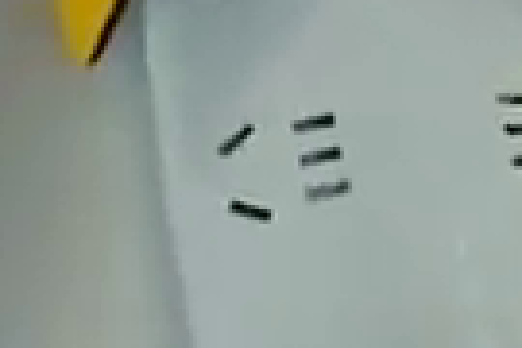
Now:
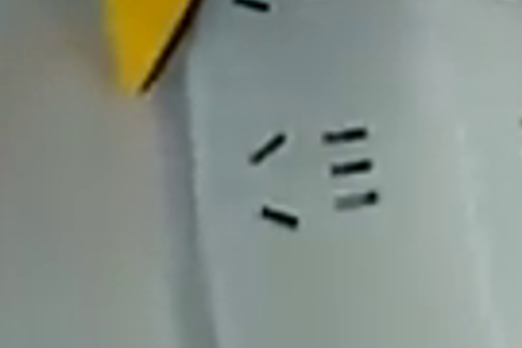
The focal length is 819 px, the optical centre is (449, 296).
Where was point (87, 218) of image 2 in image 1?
out of view
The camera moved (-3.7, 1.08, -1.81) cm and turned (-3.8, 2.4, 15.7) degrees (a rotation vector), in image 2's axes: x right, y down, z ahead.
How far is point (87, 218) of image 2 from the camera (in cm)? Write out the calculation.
In image 1: out of view, so can't triangulate
Depth ~ 15.6 cm
